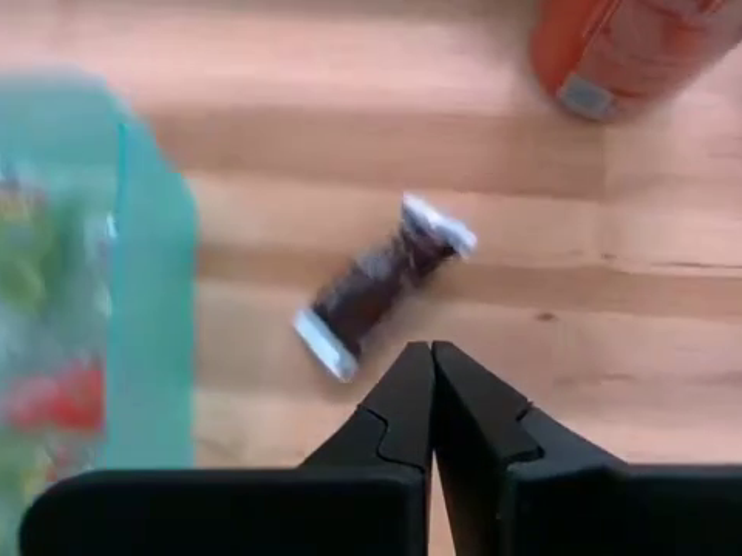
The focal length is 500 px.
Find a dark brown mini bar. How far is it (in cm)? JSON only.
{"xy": [382, 286], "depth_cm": 19.5}
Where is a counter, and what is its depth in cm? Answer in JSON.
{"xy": [626, 309], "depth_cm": 19.9}
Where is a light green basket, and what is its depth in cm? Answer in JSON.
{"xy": [149, 278], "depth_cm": 19.9}
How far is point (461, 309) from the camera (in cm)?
20.1
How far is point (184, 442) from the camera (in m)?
0.199
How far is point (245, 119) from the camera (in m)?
0.211
